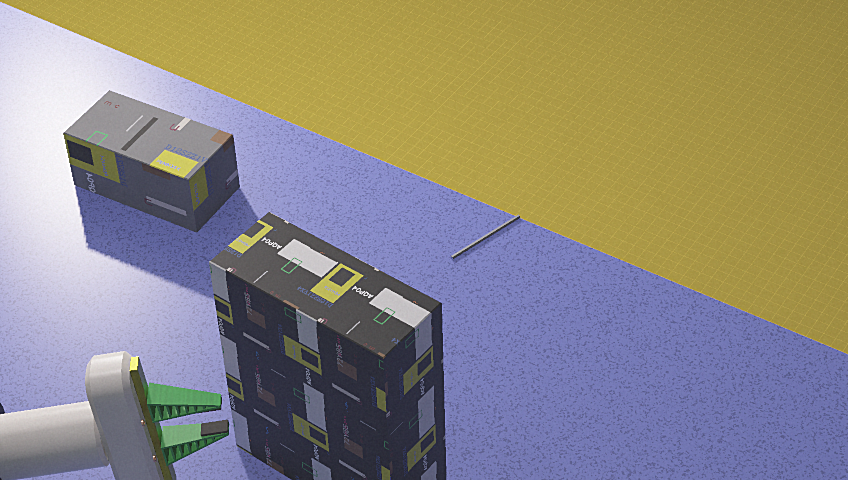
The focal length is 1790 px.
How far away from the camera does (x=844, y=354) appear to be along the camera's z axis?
4.882 ft

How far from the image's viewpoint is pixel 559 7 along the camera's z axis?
10.624 ft

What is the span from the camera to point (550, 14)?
3223mm

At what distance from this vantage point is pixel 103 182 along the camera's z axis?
5.377ft

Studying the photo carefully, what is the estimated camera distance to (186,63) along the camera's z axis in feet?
10.322

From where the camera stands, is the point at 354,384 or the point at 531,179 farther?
the point at 531,179

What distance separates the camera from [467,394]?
4.812 feet

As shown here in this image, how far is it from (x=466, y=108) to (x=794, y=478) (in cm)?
170.5

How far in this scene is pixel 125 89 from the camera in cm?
176.8

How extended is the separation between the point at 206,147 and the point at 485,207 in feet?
0.844

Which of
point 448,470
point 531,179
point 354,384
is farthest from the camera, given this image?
point 531,179

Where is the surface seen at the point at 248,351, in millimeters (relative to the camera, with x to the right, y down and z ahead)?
(-130, 83, 1330)

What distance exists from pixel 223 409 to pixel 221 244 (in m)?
0.196

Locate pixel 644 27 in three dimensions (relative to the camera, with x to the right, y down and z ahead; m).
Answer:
(0.392, -0.378, 3.188)

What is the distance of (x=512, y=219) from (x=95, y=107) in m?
0.396

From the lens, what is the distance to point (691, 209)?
2.840 metres

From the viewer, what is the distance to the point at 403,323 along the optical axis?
124.0 centimetres

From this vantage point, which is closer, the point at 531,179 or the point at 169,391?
the point at 169,391

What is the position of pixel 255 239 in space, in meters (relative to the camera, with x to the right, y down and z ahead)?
(-0.123, 0.000, 1.306)

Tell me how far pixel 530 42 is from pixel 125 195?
162.8 centimetres

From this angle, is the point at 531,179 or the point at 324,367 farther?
the point at 531,179

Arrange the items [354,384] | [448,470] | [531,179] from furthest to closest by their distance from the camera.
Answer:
[531,179] → [448,470] → [354,384]
